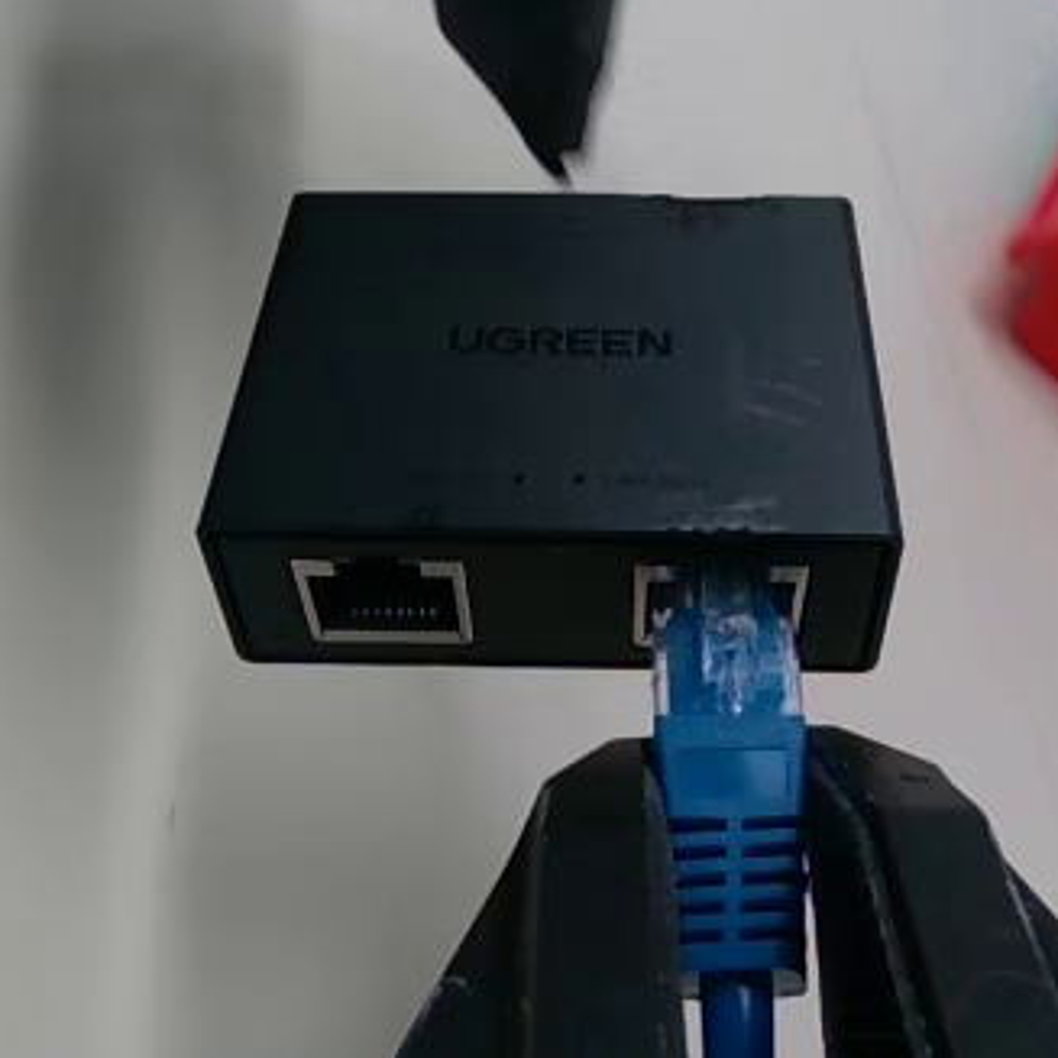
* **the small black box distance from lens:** 4.5 in.
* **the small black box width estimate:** 2.3 in.
